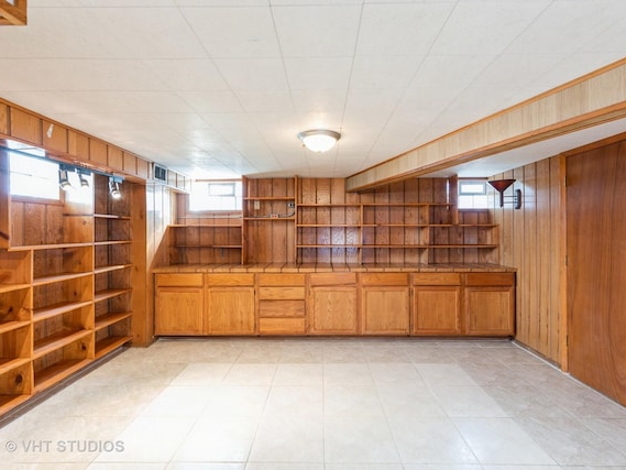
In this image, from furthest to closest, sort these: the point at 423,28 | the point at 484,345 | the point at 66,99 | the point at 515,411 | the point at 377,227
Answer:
the point at 377,227
the point at 484,345
the point at 515,411
the point at 66,99
the point at 423,28

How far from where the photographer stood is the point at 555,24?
4.12ft

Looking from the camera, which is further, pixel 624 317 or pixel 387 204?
pixel 387 204

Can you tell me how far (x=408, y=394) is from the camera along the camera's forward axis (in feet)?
8.93

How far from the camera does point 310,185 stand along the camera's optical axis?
4744 mm

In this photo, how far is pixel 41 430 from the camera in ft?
7.53

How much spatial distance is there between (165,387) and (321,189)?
312 cm

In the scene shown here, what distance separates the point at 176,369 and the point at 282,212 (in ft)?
8.02

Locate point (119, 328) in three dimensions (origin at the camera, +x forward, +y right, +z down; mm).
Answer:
(3929, -2353, 1138)

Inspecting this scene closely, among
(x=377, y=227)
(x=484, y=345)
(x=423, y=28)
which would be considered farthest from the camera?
(x=377, y=227)

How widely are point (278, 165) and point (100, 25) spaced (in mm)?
2656

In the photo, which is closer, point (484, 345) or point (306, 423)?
point (306, 423)

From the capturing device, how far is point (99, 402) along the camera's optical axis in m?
2.67

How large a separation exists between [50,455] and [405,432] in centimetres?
231

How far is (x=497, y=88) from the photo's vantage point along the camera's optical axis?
5.93 ft

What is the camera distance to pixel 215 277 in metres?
4.09

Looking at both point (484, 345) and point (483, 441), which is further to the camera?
point (484, 345)

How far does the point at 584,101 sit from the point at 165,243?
4.52 m

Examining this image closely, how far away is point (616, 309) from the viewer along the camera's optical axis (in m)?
2.53

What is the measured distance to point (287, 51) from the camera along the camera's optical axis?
146 cm

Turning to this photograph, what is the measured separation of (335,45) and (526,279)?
11.8 ft

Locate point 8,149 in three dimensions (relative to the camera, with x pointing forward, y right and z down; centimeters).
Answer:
(221, -207, -58)

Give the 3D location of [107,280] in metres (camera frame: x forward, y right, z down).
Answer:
(3.91, -2.49, 0.55)
